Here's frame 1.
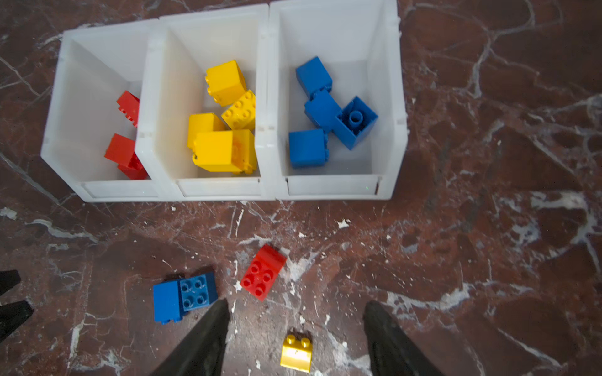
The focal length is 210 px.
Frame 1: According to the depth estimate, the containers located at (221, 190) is 233 mm from the camera.
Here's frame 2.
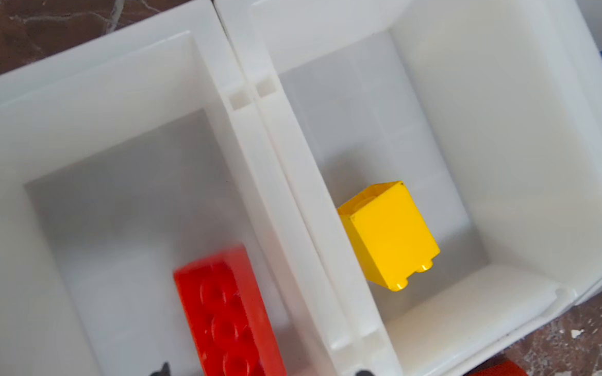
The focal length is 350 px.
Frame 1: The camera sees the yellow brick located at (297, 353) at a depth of 220 mm.
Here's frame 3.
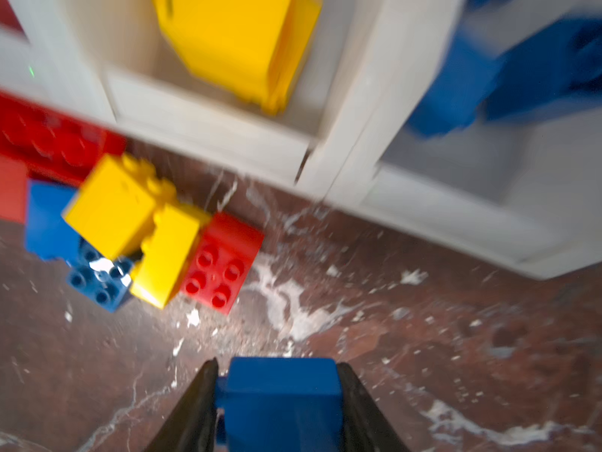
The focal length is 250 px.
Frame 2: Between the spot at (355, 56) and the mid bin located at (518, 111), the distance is 88 mm.
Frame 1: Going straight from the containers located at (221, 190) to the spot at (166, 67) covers 133 mm.
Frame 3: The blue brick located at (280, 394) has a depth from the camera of 79 mm.
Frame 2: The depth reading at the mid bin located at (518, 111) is 166 mm.
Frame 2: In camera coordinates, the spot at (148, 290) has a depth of 174 mm.
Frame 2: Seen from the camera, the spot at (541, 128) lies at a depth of 159 mm.
